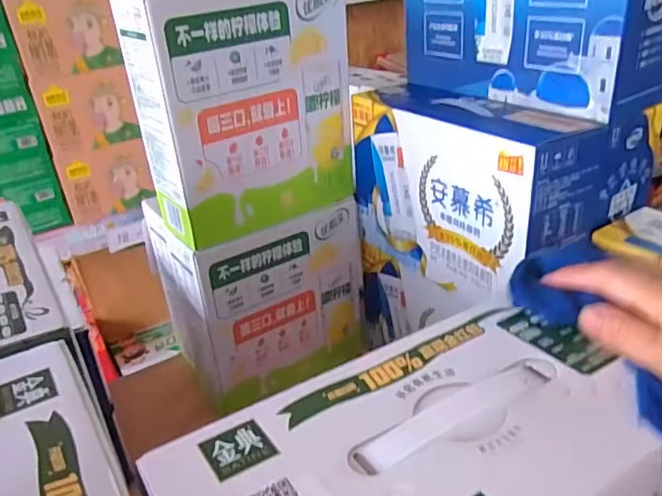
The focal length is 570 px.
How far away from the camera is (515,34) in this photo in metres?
0.69

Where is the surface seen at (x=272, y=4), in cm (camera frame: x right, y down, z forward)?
(-7.1, -29.3, 70.8)

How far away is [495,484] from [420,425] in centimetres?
4.3

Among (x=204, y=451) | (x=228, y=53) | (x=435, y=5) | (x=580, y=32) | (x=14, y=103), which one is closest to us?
(x=204, y=451)

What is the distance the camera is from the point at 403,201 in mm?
801

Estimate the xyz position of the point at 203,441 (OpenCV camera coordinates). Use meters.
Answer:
(-0.060, 0.091, 0.261)

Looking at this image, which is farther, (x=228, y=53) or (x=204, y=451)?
(x=228, y=53)

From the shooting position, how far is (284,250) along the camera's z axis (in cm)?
83.5

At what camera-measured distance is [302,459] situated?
24.5 cm

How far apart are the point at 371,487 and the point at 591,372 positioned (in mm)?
133

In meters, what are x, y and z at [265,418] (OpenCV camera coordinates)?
(-0.032, 0.083, 0.272)

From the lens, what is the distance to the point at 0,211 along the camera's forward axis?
545 millimetres

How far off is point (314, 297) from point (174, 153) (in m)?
0.32

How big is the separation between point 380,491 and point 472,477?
38mm

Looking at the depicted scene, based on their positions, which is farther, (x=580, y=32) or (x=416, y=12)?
(x=416, y=12)

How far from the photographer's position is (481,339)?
318 millimetres

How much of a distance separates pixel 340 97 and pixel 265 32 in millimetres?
146

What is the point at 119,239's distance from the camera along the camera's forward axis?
5.959 ft

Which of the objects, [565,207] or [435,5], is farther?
[435,5]

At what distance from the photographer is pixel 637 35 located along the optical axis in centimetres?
59.6

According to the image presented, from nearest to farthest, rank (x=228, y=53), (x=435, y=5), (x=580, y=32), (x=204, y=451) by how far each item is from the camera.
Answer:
(x=204, y=451) < (x=580, y=32) < (x=228, y=53) < (x=435, y=5)

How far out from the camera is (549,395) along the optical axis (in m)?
0.27

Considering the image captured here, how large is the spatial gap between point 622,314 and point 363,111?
1.886 feet
